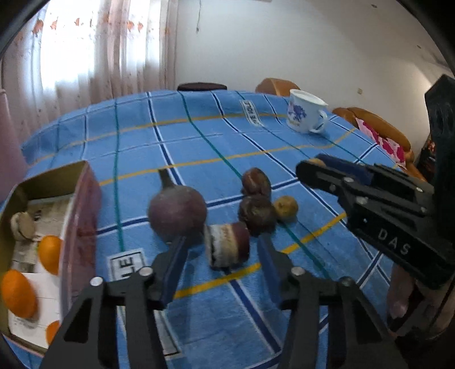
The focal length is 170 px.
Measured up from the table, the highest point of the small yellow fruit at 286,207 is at 2.0 cm.
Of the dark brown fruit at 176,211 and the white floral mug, the dark brown fruit is less tall.
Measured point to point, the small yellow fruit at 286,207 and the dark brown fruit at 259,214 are 3.4 cm apart.
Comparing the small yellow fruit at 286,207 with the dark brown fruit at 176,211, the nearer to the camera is the dark brown fruit.
